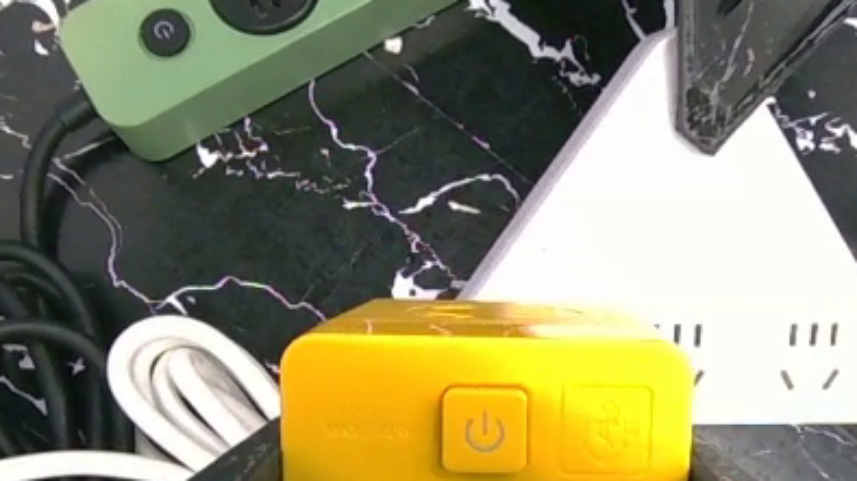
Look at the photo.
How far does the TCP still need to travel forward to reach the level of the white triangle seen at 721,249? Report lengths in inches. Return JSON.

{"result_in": 3.9}

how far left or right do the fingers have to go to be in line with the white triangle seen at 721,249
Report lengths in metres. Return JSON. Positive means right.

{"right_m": 0.065}

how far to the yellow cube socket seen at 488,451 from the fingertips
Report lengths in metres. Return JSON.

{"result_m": 0.031}

